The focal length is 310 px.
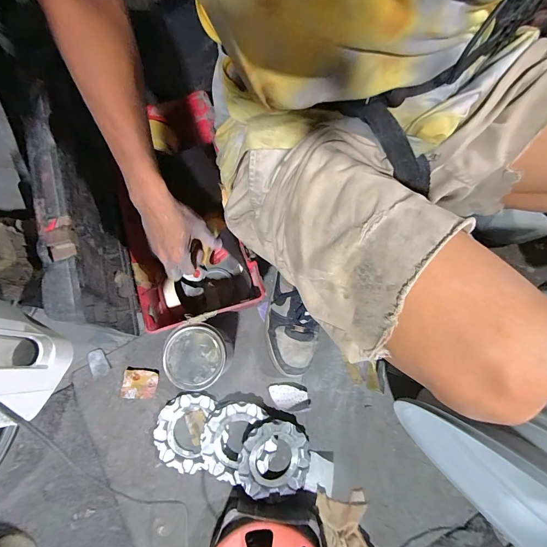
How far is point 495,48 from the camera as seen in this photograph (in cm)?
36.5

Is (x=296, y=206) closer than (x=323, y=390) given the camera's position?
Yes

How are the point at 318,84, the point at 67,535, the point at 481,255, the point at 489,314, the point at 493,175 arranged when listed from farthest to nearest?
the point at 67,535 > the point at 493,175 > the point at 318,84 > the point at 481,255 > the point at 489,314

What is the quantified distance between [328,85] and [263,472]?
1.959 ft

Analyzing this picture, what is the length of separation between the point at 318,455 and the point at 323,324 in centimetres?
38.8

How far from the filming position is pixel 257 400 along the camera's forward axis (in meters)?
0.600

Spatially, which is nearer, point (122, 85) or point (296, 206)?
point (296, 206)

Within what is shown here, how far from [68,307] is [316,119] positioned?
11.79 inches

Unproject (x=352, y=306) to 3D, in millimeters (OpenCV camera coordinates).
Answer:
(66, 28, 259)

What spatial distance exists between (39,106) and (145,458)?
1.878 feet

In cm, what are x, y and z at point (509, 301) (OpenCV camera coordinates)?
(15.8, 1.9, 21.0)

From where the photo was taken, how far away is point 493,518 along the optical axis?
55.1cm

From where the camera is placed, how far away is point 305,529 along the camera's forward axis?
0.491m

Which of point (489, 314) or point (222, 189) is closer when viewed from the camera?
point (489, 314)

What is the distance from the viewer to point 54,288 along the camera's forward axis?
0.296 m

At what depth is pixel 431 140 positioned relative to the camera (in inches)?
12.60

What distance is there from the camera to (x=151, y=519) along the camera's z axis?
1.775 ft

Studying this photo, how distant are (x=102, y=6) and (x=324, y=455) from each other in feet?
2.332

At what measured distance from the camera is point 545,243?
0.711 meters

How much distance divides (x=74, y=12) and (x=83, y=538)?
2.507 feet

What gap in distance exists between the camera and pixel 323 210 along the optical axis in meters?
0.286

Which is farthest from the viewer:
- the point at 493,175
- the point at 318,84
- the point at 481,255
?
the point at 493,175

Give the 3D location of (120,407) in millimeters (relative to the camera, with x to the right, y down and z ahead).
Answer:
(-296, 258, 585)
